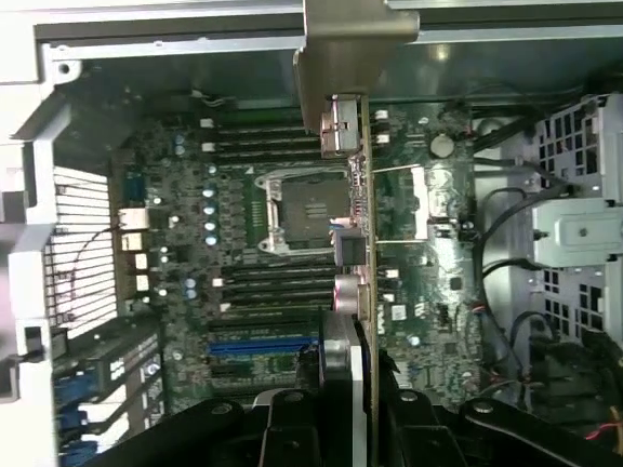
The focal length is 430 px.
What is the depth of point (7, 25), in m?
0.218
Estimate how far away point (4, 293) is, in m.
0.384
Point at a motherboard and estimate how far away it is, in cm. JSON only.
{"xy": [238, 191], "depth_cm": 37.0}
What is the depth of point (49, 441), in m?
0.225
